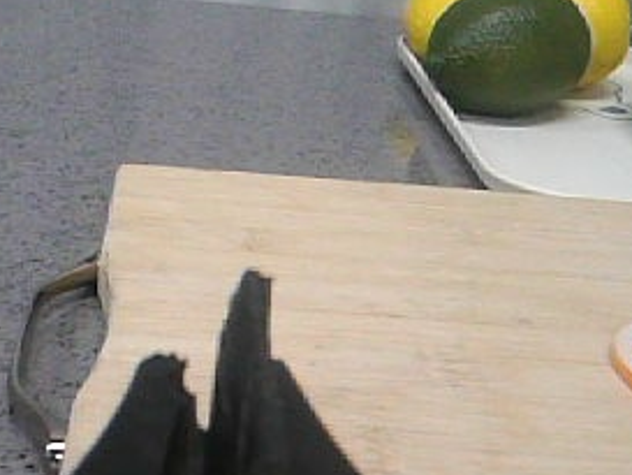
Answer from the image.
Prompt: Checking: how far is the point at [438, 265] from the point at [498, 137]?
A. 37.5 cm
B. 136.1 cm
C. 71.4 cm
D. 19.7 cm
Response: D

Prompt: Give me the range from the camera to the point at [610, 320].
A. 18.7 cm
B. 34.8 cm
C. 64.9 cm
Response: B

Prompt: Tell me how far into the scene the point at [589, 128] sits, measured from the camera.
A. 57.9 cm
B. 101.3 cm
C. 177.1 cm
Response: A

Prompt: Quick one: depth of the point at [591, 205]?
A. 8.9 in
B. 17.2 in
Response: B

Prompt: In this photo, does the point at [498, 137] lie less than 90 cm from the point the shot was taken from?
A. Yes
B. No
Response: A

